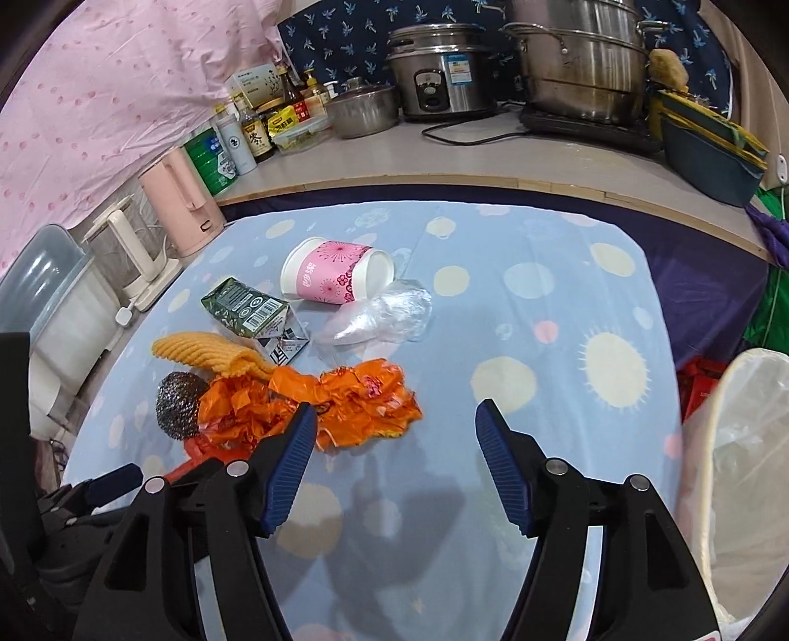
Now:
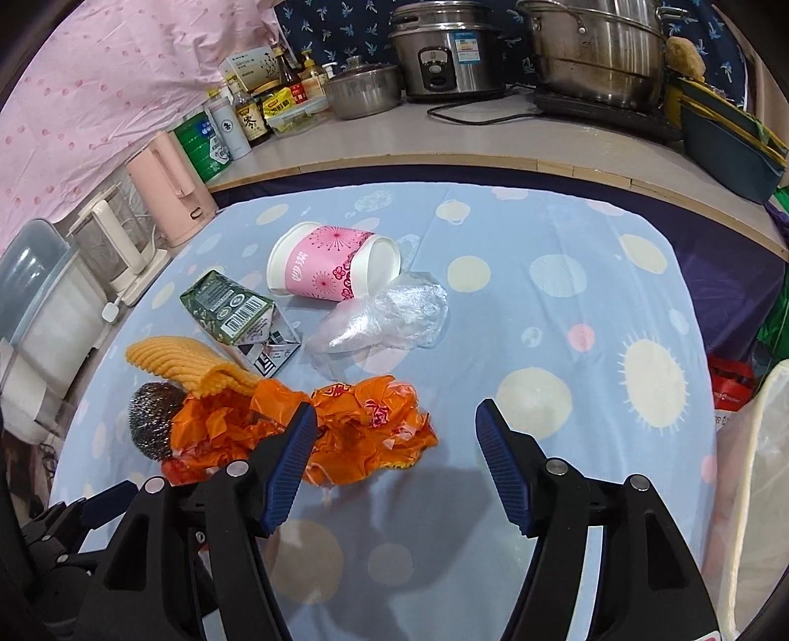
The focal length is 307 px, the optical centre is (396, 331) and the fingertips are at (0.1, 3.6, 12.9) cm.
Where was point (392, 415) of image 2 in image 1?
[383, 388]
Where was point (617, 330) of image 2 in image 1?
[579, 325]
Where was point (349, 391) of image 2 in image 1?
[351, 371]
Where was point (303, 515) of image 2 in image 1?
[309, 478]
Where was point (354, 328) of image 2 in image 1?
[355, 324]
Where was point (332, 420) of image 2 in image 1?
[336, 394]
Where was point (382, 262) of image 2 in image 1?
[378, 271]
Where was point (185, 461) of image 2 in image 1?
[208, 435]
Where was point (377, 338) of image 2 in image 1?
[374, 334]
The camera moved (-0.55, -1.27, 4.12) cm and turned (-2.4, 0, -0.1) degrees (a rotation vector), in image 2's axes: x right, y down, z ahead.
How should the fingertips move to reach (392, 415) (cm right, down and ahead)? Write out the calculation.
Same point in image 1: (383, 388)
Lens distortion: small
Corrected for the turn = (383, 388) rotated by (2.4, 0, 0.1) degrees = (383, 375)
Shift in y = 375 − 415 = -40 px
Pixels from centre = 375 − 331 = 44 px
Depth = (focal length × move down − pixels from centre × move ahead) ÷ shift = (307 × (-1.27) − 44 × 4.12) ÷ (-40) = (-389.89 − 181.28) ÷ (-40) = -571.17 ÷ (-40) = 14.3 cm
Right of the camera = (x − centre x) × depth ÷ focal length = (392 − 396) × 14.3 ÷ 307 = -0.2 cm
Down from the camera = (y − centre y) × depth ÷ focal length = (415 − 331) × 14.3 ÷ 307 = 3.9 cm
Offset = (right, down, depth) − fingertips = (-0.2, 3.9, 14.3) − (0.1, 3.6, 12.9) = (-0.3, 0.3, 1.4) cm
Between the fingers? maybe
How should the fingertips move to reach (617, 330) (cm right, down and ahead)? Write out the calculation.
Same point in image 1: (579, 325)
Lens distortion: too large to triangulate
Estimated depth ≈ 17.0 cm
Right of the camera ≈ 15.1 cm
Down from the camera ≈ -0.1 cm
Offset = (right, down, depth) − fingertips = (15.1, -0.1, 17.0) − (0.1, 3.6, 12.9) = (15.0, -3.7, 4.1) cm
Between the fingers? no
